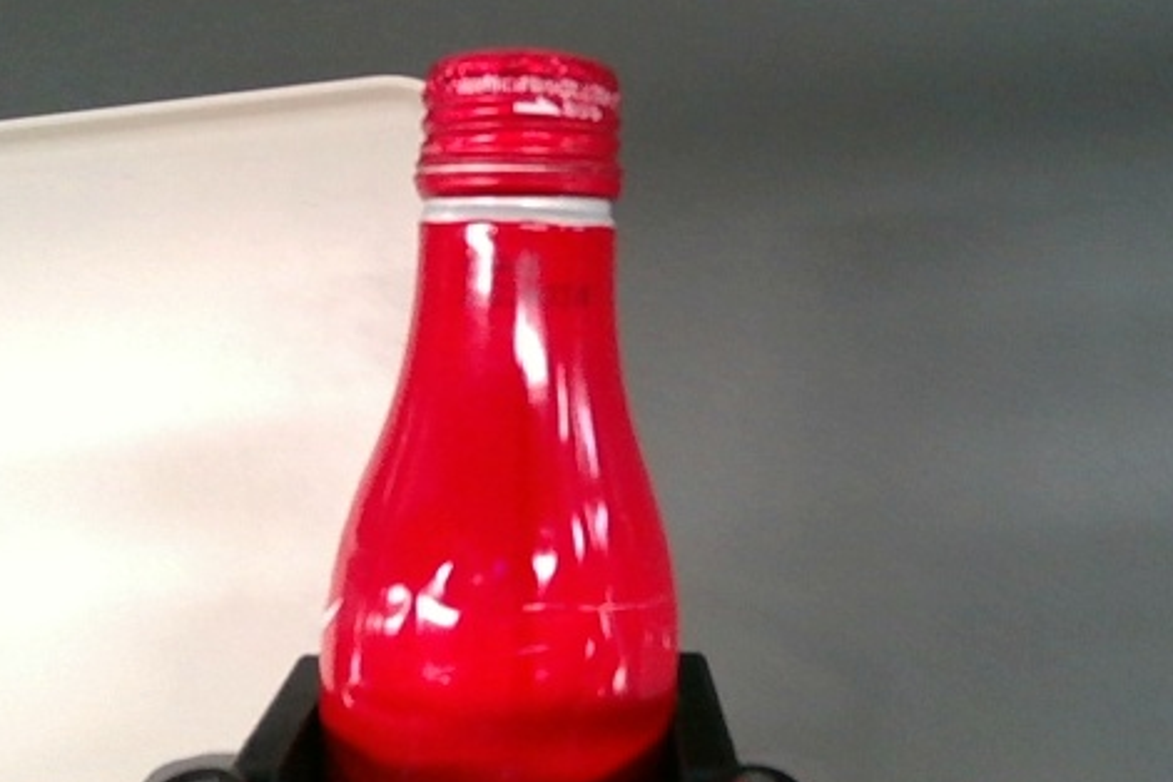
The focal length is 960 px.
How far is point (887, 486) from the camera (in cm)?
29.6
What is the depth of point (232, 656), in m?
0.316
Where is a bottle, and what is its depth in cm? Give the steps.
Location: (501, 601)
Opposite edges: (352, 509), (656, 509)
Apparent span = 656 − 352 = 304 px
Physical span ≈ 4.2 cm
Depth = focal length × physical span ÷ apparent span = 960 × 4.2 ÷ 304 = 13.3 cm
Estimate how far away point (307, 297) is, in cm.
30.3
